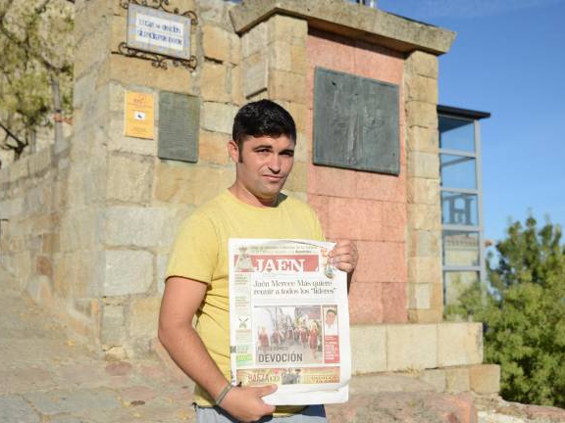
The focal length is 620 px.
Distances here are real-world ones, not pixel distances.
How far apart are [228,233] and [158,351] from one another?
3.87 metres

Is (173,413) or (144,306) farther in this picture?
(144,306)

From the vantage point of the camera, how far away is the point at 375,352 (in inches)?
243

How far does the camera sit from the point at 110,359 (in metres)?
5.37

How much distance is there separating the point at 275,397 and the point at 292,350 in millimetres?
134

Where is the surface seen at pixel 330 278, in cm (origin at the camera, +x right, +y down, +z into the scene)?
(14, 19, 179)

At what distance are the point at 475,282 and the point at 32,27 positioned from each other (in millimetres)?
11412

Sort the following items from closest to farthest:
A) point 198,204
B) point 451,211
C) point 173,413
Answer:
point 173,413
point 198,204
point 451,211

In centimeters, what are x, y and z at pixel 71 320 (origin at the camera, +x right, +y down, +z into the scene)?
(-199, 103, 594)

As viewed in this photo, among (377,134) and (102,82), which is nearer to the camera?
(102,82)

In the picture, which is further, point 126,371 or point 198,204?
point 198,204

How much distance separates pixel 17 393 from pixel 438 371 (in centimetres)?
417

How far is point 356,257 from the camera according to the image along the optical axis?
1817mm

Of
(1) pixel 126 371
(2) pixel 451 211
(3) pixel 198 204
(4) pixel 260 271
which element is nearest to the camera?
(4) pixel 260 271

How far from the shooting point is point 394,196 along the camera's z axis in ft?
23.1

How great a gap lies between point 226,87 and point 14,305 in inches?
123

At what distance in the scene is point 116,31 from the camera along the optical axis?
5.73 metres

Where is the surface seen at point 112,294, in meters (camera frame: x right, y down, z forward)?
(-1.48, 0.72, 5.49)

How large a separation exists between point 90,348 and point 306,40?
3.67m

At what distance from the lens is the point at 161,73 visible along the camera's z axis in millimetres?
5971

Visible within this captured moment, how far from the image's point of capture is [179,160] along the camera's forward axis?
19.6 ft

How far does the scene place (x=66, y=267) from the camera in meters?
6.15

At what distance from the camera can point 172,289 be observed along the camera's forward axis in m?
1.70
